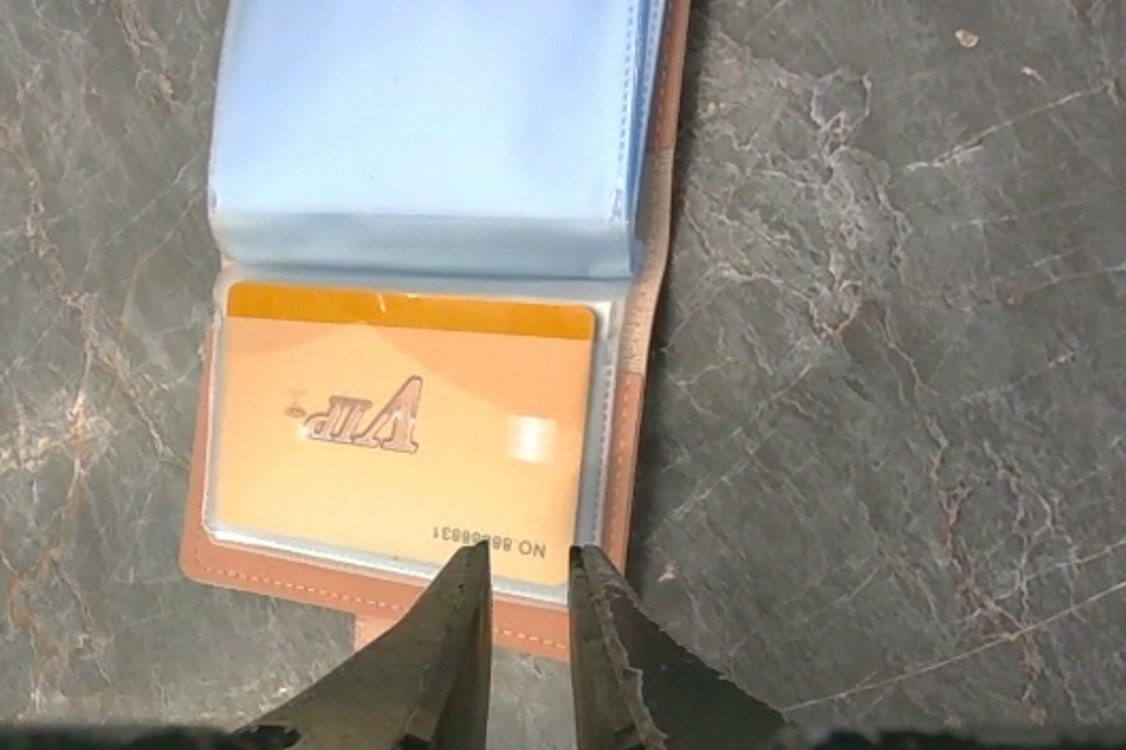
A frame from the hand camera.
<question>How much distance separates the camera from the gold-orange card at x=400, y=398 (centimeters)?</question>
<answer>18.7</answer>
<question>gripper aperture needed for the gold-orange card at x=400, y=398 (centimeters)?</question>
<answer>5.5</answer>
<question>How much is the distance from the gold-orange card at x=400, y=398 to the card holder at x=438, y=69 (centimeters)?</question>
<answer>6.4</answer>
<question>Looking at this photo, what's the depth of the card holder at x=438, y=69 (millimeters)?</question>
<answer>174</answer>
